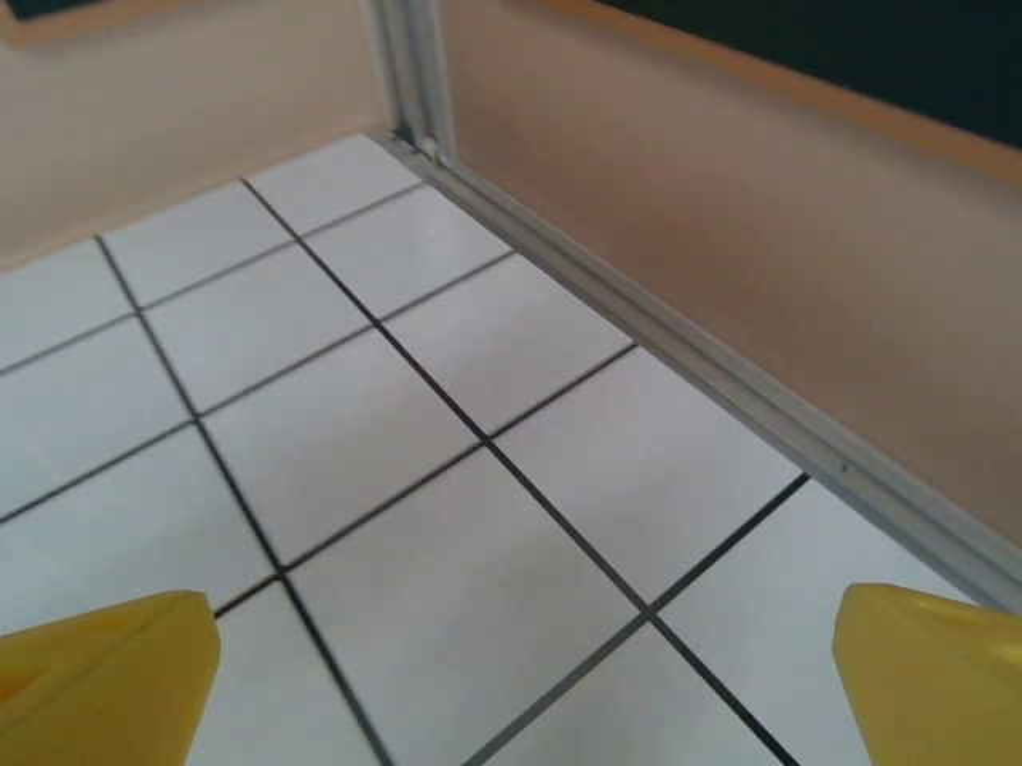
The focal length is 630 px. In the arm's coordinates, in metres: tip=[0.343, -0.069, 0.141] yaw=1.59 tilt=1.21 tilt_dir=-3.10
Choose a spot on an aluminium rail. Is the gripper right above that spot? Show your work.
Aluminium rail: pixel (719, 385)
Where the gripper would land: below the image
Error right in the image ≈ 0.087 m
Error up in the image ≈ 0.167 m
Image right, in the arm's axes = (cos(yaw), sin(yaw)) = (cos(1.59), sin(1.59)) = (-0.019, 1.000)
Image up, in the arm's axes = (-sin(yaw), cos(yaw)) = (-1.000, -0.019)
Move = error right × image right + error up × image up = 0.087 × (-0.019, 1.000) + 0.167 × (-1.000, -0.019) = (-0.169, 0.084) m
Target = tip + move = (0.343, -0.069) + (-0.169, 0.084) = (0.174, 0.015) m
Length of the move = √((-0.169)² + 0.084²) = 0.189 m
Lined up (within 0.02 m)? 0.189 ≥ 0.02, so no
